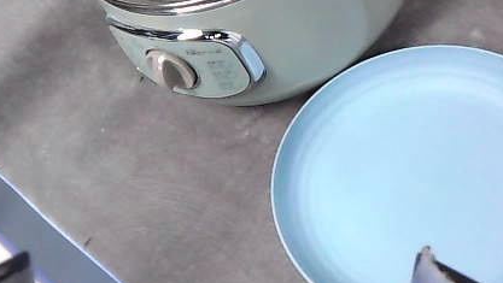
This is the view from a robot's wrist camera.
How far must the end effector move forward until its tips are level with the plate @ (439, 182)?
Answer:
Approximately 22.1 centimeters.
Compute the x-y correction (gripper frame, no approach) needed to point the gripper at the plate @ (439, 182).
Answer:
14.4 centimeters right, 7.3 centimeters down.
